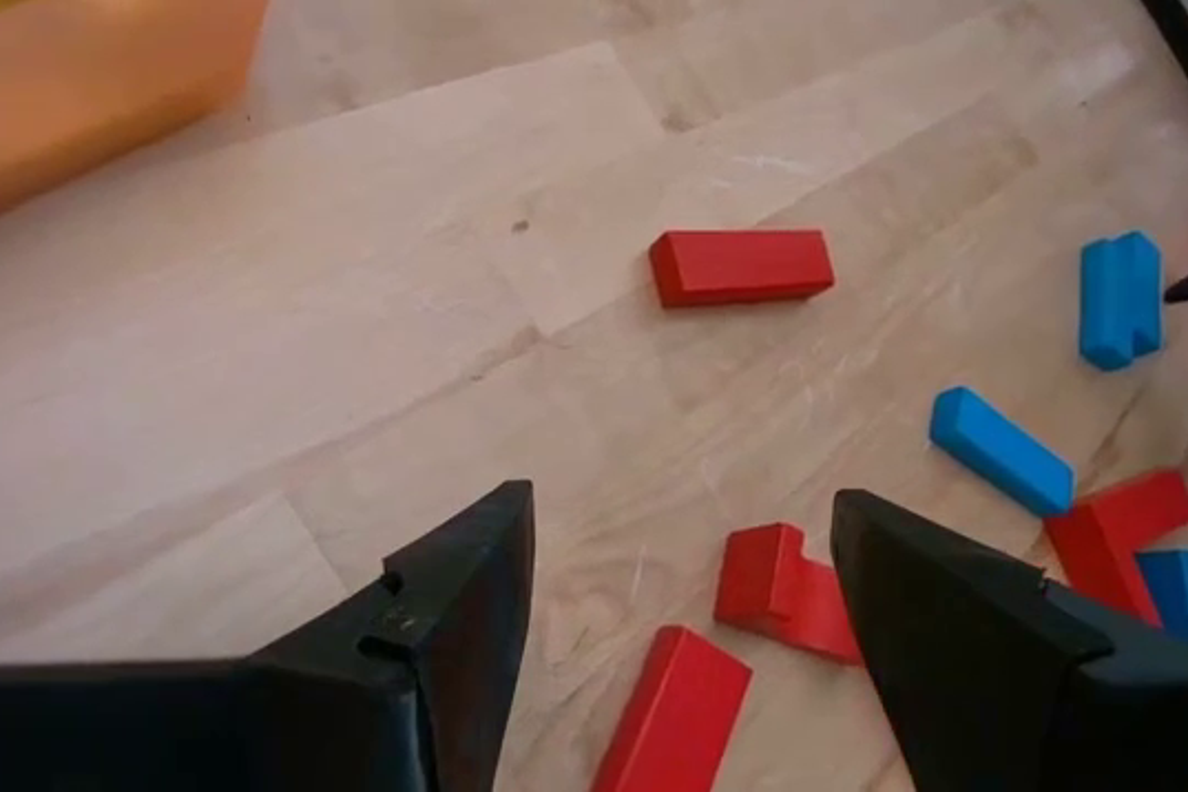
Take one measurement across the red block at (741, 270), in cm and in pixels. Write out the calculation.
Real span ≈ 2.8 cm
Edge pixels: (741, 231), (741, 304)
Span in the image = 304 - 231 = 73 px
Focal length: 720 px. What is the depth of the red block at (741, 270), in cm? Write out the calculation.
Distance = focal length · real span / span in the image = 720 · 2.8 / 73 = 27.6 cm
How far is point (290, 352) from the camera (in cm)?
20.1
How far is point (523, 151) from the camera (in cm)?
25.7
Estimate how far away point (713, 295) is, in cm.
26.6
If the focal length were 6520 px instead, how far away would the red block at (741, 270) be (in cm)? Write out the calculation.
Distance = focal length · real span / span in the image = 6520 · 2.8 / 73 = 250.1 cm
